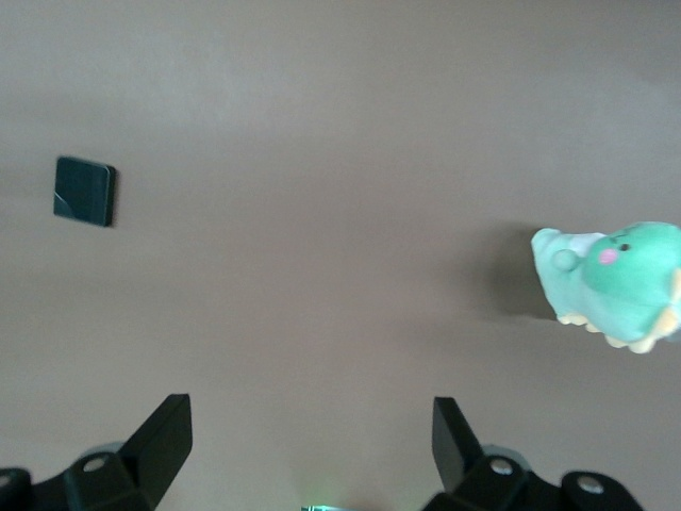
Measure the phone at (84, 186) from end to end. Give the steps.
Actual size ≈ 8.1 cm
Opposite edges: (81, 221), (87, 161)
Size in pixels = sqrt((87 - 81)^2 + (221 - 161)^2) = 60 px
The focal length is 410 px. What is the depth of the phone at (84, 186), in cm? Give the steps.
Distance from the camera = focal length * actual size / size in pixels = 410 * 8.1 / 60 = 55.4 cm
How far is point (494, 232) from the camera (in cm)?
55.8
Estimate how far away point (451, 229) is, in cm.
55.9
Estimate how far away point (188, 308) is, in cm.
59.7
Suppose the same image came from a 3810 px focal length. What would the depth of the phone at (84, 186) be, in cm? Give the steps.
Distance from the camera = focal length * actual size / size in pixels = 3810 * 8.1 / 60 = 514.4 cm
